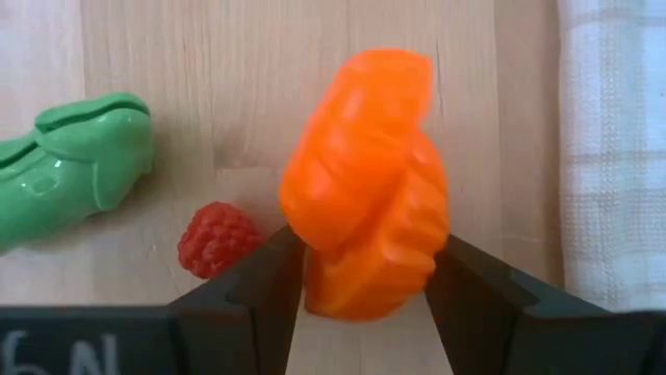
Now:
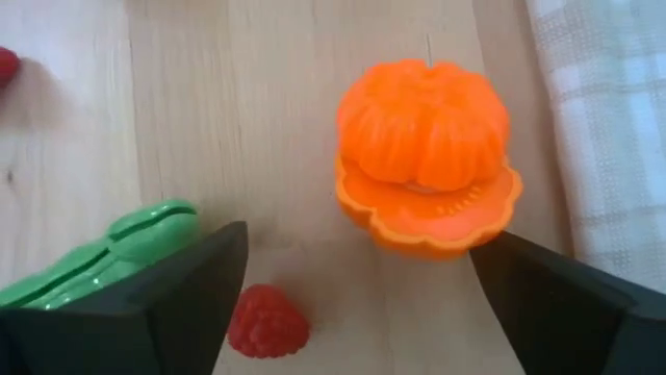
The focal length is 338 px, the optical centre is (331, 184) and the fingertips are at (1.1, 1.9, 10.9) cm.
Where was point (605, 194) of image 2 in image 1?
[603, 131]
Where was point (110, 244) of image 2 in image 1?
[39, 136]
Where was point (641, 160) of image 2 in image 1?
[644, 102]
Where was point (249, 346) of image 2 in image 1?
[201, 263]
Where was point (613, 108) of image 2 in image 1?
[628, 38]
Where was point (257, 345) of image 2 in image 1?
[211, 263]
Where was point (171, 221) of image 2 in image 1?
[116, 117]
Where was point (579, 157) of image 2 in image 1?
[582, 89]
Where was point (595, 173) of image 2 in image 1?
[598, 107]
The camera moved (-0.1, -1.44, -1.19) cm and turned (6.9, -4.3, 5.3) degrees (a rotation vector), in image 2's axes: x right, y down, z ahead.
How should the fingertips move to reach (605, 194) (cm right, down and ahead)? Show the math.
Same point in image 1: (603, 131)
Lens distortion: small
Corrected for the turn = (603, 131) rotated by (-6.9, 4.3, -5.3) degrees = (638, 143)
Shift in y = 143 - 194 = -51 px
Pixels from centre = 143 - 184 = -41 px
Depth = (focal length * move down - pixels from centre * move ahead) / shift = (338 * (-1.44) - (-41) * (-1.19)) / (-51) = (-486.72 - 48.79) / (-51) = -535.51 / (-51) = 10.5 cm
Right of the camera = (x - centre x) * depth / focal length = (605 - 331) * 10.5 / 338 = 8.5 cm
Down from the camera = (y - centre y) * depth / focal length = (194 - 184) * 10.5 / 338 = 0.3 cm
Offset = (right, down, depth) - fingertips = (8.5, 0.3, 10.5) - (1.1, 1.9, 10.9) = (7.4, -1.6, -0.4) cm
If I closed now, would that point be between the fingertips? no
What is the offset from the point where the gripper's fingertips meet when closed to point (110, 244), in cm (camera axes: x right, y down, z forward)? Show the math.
Same point in image 1: (39, 136)
Lens distortion: small
Corrected for the turn = (39, 136) rotated by (-6.9, 4.3, -5.3) degrees = (81, 203)
Shift in y = 203 - 244 = -41 px
Pixels from centre = 203 - 184 = 19 px
Depth = (focal length * move down - pixels from centre * move ahead) / shift = (338 * (-1.44) - 19 * (-1.19)) / (-41) = (-486.72 - (-22.61)) / (-41) = -464.11 / (-41) = 11.3 cm
Right of the camera = (x - centre x) * depth / focal length = (110 - 331) * 11.3 / 338 = -7.4 cm
Down from the camera = (y - centre y) * depth / focal length = (244 - 184) * 11.3 / 338 = 2.0 cm
Offset = (right, down, depth) - fingertips = (-7.4, 2.0, 11.3) - (1.1, 1.9, 10.9) = (-8.5, 0.1, 0.4) cm
If I closed now, would that point be between the fingertips? no
